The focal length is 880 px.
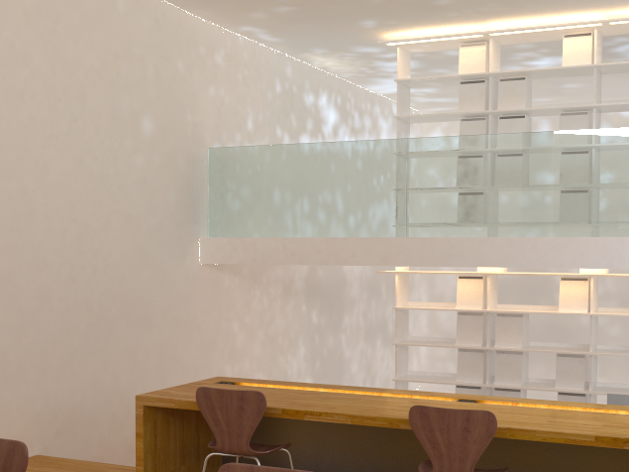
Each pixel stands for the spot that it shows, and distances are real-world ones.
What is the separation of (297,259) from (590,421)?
3.67m

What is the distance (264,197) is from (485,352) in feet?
7.86

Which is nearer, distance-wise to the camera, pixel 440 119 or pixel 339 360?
pixel 440 119

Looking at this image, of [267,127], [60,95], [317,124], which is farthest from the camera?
[317,124]

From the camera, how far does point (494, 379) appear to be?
25.0 feet

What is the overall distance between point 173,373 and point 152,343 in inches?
15.3

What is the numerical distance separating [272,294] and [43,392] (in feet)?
10.1

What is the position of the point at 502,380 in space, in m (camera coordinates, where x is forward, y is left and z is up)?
(7.59, -1.66, -1.27)

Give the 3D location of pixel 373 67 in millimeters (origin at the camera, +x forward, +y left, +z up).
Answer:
(9437, -638, 1782)

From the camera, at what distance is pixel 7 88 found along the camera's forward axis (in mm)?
5713

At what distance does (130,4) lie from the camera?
6.78 m

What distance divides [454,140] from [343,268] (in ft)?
12.0

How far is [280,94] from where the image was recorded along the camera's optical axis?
8.80 m

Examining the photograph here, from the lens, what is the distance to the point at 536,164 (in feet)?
20.8

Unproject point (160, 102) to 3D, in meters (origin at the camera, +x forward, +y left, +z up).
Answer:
(7.10, 1.20, 1.04)

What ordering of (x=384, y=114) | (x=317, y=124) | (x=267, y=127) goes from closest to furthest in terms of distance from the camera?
(x=267, y=127)
(x=317, y=124)
(x=384, y=114)

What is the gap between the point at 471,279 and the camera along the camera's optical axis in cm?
777

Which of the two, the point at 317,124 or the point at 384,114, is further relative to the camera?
the point at 384,114

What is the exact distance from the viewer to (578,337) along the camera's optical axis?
36.9 feet

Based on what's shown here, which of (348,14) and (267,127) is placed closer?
(348,14)

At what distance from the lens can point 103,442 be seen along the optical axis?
644 cm

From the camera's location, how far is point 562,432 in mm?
3550

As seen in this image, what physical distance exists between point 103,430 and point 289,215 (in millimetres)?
2228
